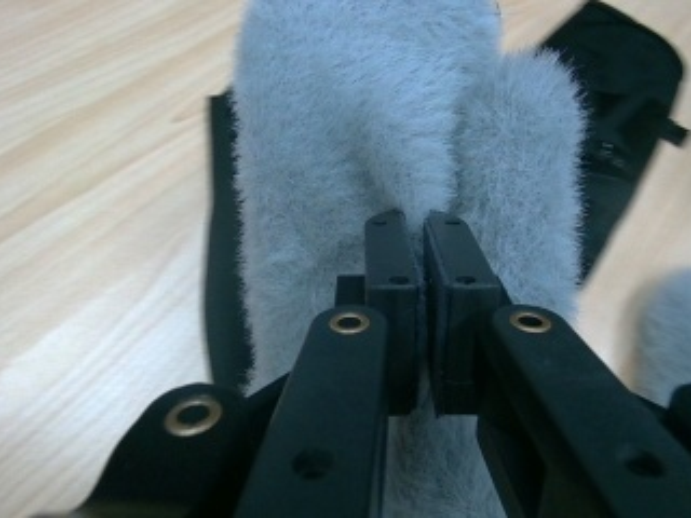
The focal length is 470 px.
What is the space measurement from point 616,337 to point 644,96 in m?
0.16

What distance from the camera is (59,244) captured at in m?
0.23

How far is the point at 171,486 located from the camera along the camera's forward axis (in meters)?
0.05

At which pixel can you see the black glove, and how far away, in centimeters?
(622,98), 27.6 centimeters

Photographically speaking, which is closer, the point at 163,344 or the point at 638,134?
the point at 163,344

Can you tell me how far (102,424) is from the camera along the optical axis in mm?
196

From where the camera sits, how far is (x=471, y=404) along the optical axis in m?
0.09

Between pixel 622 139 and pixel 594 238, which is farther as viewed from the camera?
pixel 622 139

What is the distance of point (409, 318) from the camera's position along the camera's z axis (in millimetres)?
84

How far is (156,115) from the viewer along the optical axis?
10.60 inches

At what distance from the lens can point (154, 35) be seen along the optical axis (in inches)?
11.74

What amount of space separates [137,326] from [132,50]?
0.586ft

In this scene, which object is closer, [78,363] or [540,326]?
[540,326]

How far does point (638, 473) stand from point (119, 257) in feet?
0.75

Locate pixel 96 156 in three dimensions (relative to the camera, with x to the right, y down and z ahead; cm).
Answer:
(-13.1, -5.4, 25.6)

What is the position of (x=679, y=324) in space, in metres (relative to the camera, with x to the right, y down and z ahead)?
(0.163, 0.032, 0.216)

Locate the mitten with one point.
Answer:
[355, 130]

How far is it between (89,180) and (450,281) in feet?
0.75

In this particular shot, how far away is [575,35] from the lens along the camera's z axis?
1.016 feet
